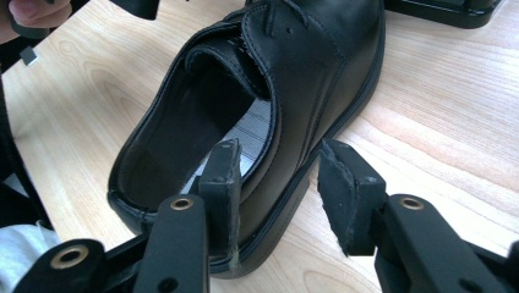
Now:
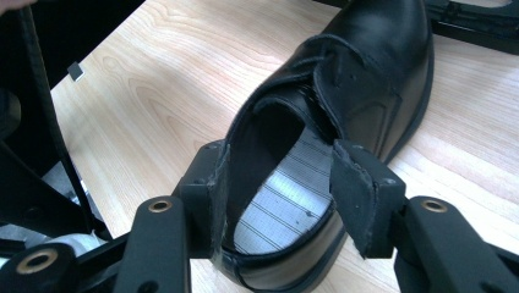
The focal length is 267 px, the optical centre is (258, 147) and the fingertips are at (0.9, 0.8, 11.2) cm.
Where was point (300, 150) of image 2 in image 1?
[248, 122]
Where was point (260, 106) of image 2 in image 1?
[190, 61]
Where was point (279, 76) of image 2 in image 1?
[210, 26]
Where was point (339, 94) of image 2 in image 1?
[271, 45]
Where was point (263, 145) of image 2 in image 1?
[206, 114]
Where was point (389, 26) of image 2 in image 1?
out of view
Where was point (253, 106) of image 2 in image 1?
[184, 62]
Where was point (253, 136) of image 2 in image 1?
[193, 101]
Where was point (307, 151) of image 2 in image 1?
[256, 123]
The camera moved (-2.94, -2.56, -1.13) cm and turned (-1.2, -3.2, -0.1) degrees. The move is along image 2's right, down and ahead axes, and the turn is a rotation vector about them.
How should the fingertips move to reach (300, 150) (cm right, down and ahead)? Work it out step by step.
Same point in image 1: (248, 122)
Lens distortion: small
With the camera's turn undone = (248, 122) rotated by (1.2, 3.2, 0.1) degrees = (263, 116)
Shift in x = 263 - 300 = -37 px
Pixels from centre = 263 - 258 = 5 px
Depth = (focal length · move right - pixels from centre · move ahead) / shift = (267 · (-2.94) - 5 · (-1.13)) / (-37) = (-784.98 - (-5.65)) / (-37) = -779.33 / (-37) = 21.1 cm
Right of the camera = (x - centre x) · depth / focal length = (300 - 258) · 21.1 / 267 = 3.3 cm
Down from the camera = (y - centre y) · depth / focal length = (150 - 147) · 21.1 / 267 = 0.2 cm
Offset = (right, down, depth) - fingertips = (3.3, 0.2, 21.1) - (0.9, 0.8, 11.2) = (2.4, -0.6, 9.9) cm
Would closing now pinch that exact spot? no
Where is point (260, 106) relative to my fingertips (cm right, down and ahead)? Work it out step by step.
Same point in image 1: (190, 61)
Lens distortion: small
With the camera's turn undone = (190, 61) rotated by (1.2, 3.2, 0.1) degrees = (205, 56)
Shift in x = 205 - 260 = -55 px
Pixels from centre = 205 - 258 = -53 px
Depth = (focal length · move right - pixels from centre · move ahead) / shift = (267 · (-2.94) - (-53) · (-1.13)) / (-55) = (-784.98 - 59.89) / (-55) = -844.87 / (-55) = 15.4 cm
Right of the camera = (x - centre x) · depth / focal length = (260 - 258) · 15.4 / 267 = 0.1 cm
Down from the camera = (y - centre y) · depth / focal length = (106 - 147) · 15.4 / 267 = -2.4 cm
Offset = (right, down, depth) - fingertips = (0.1, -2.4, 15.4) - (0.9, 0.8, 11.2) = (-0.8, -3.2, 4.2) cm
Would closing now pinch that exact spot? no
